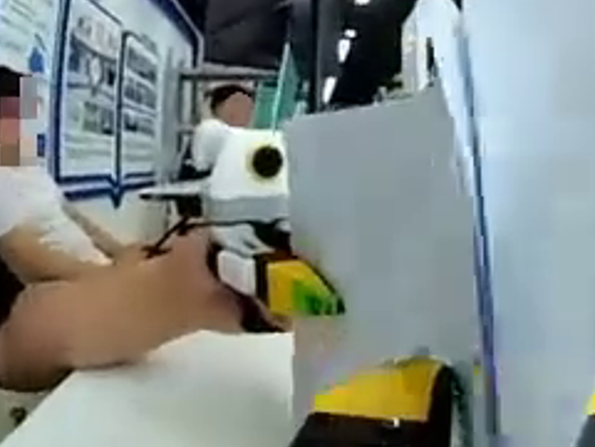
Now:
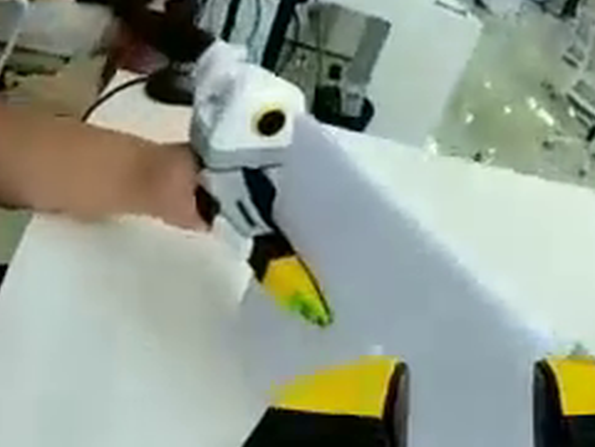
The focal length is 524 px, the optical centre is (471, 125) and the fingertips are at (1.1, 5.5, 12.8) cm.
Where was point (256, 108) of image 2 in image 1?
[247, 145]
